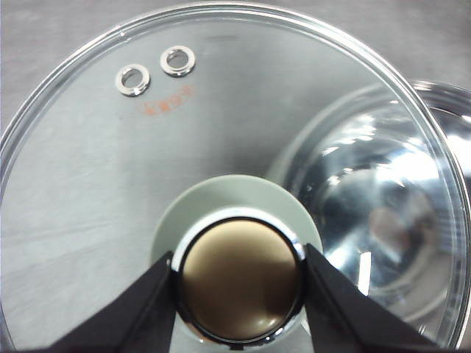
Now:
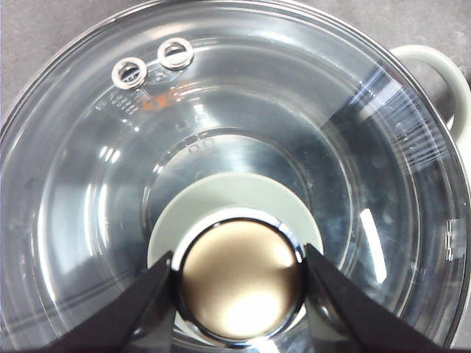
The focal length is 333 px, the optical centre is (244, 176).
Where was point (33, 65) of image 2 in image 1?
[268, 80]
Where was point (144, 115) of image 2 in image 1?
[382, 133]
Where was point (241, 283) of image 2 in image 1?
moved
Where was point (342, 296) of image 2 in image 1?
on the gripper
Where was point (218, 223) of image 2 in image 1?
moved
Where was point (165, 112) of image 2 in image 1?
[391, 137]
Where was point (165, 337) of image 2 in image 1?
on the gripper
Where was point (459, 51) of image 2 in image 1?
out of view
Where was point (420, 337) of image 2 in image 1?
on the gripper
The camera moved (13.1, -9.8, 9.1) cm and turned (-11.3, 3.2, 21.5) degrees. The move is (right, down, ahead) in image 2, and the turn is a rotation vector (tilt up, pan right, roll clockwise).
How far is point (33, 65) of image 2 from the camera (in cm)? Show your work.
Same point in image 1: (268, 80)
Lens distortion: small
Corrected for the turn = (268, 80) rotated by (11.3, -3.2, -21.5) degrees = (198, 6)
Disparity in x = 198 - 33 = 165 px
Pixels from centre = 198 - 244 = -46 px
Depth = (focal length * move right - pixels from centre * move ahead) / disparity = (333 * 13.1 - (-46) * 9.1) / 165 = (4362.3 - (-418.6)) / 165 = 4780.9 / 165 = 29.0 cm
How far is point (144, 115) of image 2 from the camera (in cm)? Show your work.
Same point in image 1: (382, 133)
Lens distortion: small
Corrected for the turn = (382, 133) rotated by (11.3, -3.2, -21.5) degrees = (330, 19)
Disparity in x = 330 - 144 = 186 px
Pixels from centre = 330 - 244 = 86 px
Depth = (focal length * move right - pixels from centre * move ahead) / disparity = (333 * 13.1 - 86 * 9.1) / 186 = (4362.3 - 782.6) / 186 = 3579.7 / 186 = 19.2 cm
